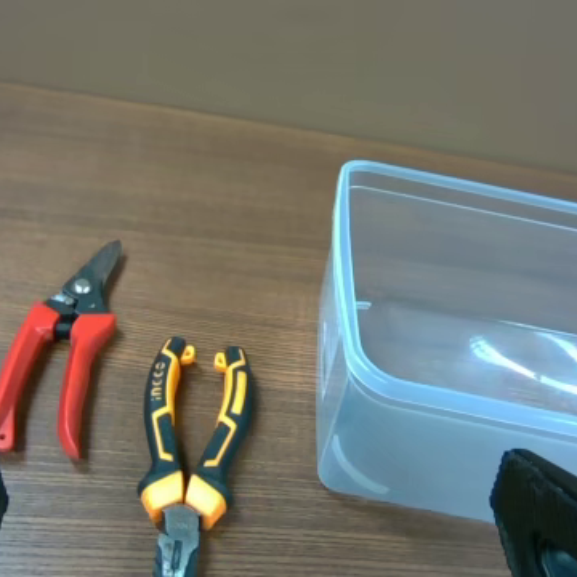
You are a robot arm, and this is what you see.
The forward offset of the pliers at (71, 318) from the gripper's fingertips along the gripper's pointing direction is 20 centimetres.
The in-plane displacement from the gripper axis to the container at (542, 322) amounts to 21 centimetres right and 11 centimetres down.
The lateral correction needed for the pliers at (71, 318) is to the left.
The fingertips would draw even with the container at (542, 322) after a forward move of 26 centimetres.
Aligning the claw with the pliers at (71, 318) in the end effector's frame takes 11 centimetres left and 8 centimetres down.
